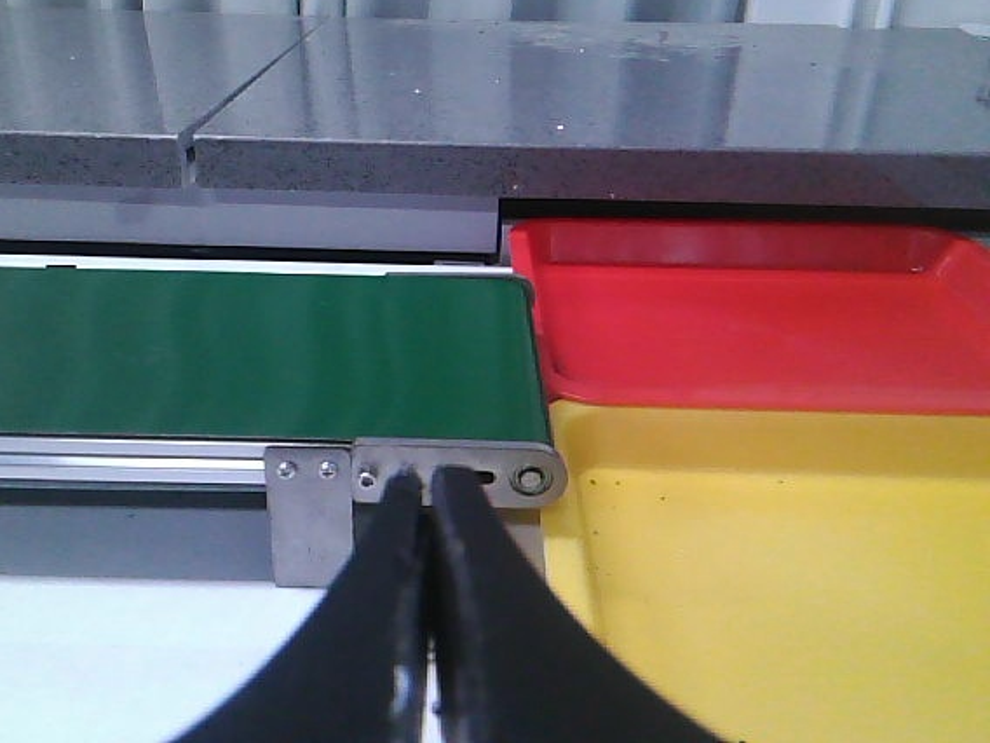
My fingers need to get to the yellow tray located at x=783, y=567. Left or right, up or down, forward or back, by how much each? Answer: Right 144 millimeters, then down 158 millimeters, then forward 202 millimeters
